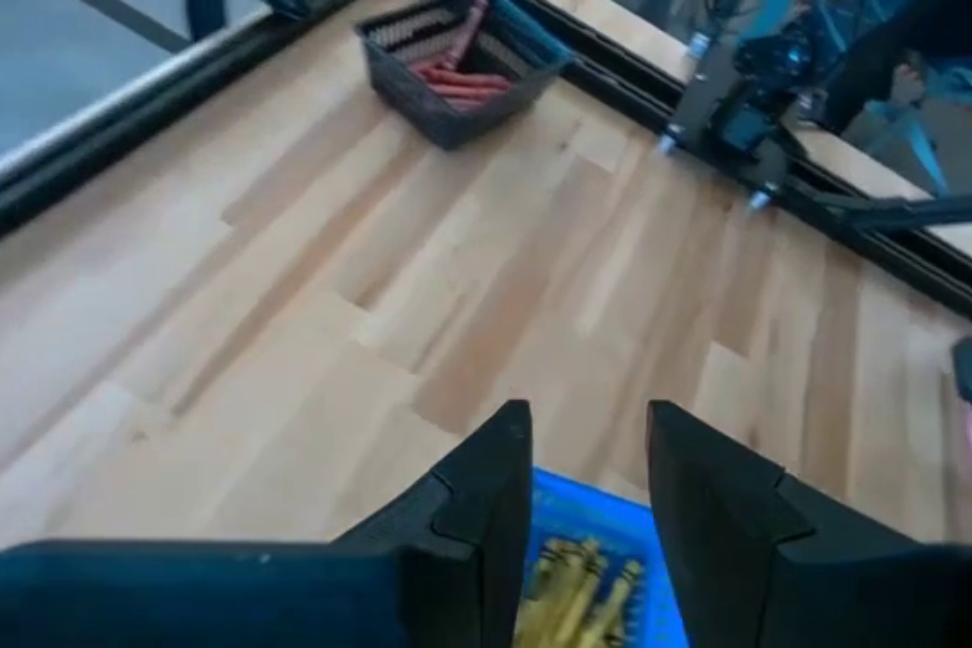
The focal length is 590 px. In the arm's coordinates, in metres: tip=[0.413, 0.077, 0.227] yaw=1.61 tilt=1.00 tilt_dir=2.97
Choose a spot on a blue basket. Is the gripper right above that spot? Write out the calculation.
Blue basket: at (580, 513)
Spot straight below the gripper: (418, 622)
Offset right in the picture ≈ 0.075 m
Offset up in the picture ≈ 0.051 m
Picture right, in the arm's axes = (cos(yaw), sin(yaw)) = (cos(1.61), sin(1.61)) = (-0.039, 0.999)
Picture up, in the arm's axes = (-sin(yaw), cos(yaw)) = (-0.999, -0.039)
Move = offset right * picture right + offset up * picture up = 0.075 * (-0.039, 0.999) + 0.051 * (-0.999, -0.039) = (-0.054, 0.073) m
New position = tip + move = (0.413, 0.077) + (-0.054, 0.073) = (0.359, 0.150) m
Length of the move = sqrt((-0.054)^2 + 0.073^2) = 0.091 m
Lined up (within 0.02 m)? 0.091 >= 0.02, so no
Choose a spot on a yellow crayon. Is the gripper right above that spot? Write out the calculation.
Yellow crayon: at (607, 611)
Spot straight below the gripper: (418, 622)
Offset right in the picture ≈ 0.099 m
Offset up in the picture ≈ 0.009 m
Picture right, in the arm's axes = (cos(yaw), sin(yaw)) = (cos(1.61), sin(1.61)) = (-0.039, 0.999)
Picture up, in the arm's axes = (-sin(yaw), cos(yaw)) = (-0.999, -0.039)
Move = offset right * picture right + offset up * picture up = 0.099 * (-0.039, 0.999) + 0.009 * (-0.999, -0.039) = (-0.013, 0.099) m
New position = tip + move = (0.413, 0.077) + (-0.013, 0.099) = (0.400, 0.176) m
Length of the move = sqrt((-0.013)^2 + 0.099^2) = 0.100 m
Lined up (within 0.02 m)? 0.100 >= 0.02, so no
